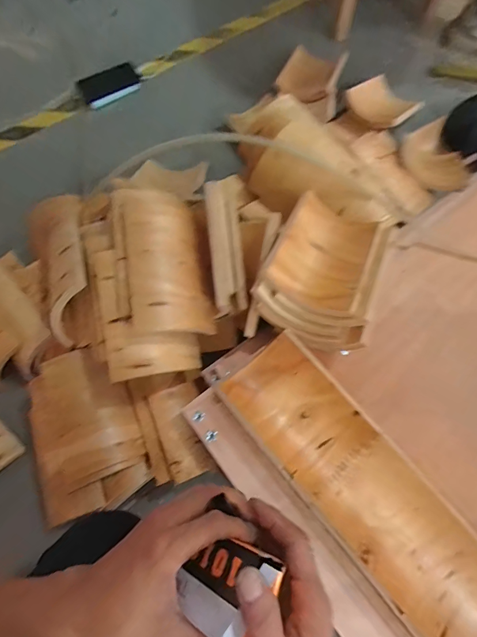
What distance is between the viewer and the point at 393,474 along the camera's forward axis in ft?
1.62

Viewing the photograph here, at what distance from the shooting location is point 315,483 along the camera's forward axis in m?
0.48

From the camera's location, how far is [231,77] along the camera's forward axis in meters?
1.05

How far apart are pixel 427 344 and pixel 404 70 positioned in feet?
2.96

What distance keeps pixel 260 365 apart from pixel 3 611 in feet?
1.22

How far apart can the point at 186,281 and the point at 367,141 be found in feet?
1.62

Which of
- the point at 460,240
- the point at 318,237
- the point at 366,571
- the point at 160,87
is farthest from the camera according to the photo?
the point at 160,87

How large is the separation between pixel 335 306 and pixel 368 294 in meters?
0.05

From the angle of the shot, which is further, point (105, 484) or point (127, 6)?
point (127, 6)

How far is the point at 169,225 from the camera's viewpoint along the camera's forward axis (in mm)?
562

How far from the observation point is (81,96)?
907 mm

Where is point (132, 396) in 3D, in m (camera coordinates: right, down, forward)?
(-0.178, 0.131, 0.595)

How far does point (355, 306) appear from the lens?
492 millimetres

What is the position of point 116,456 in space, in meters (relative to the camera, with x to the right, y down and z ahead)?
(-0.193, 0.218, 0.558)

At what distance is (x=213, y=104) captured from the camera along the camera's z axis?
107.1 cm

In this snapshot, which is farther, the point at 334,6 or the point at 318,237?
the point at 334,6

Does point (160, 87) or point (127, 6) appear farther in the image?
point (127, 6)

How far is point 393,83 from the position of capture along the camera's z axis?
1037 mm

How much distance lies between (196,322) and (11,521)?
512 millimetres

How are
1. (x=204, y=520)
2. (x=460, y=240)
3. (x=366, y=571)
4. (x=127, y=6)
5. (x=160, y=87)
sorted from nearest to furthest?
1. (x=204, y=520)
2. (x=366, y=571)
3. (x=460, y=240)
4. (x=160, y=87)
5. (x=127, y=6)

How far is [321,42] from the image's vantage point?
1082mm

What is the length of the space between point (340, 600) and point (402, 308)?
436 millimetres

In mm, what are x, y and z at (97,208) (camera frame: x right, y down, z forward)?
(-284, -221, 709)
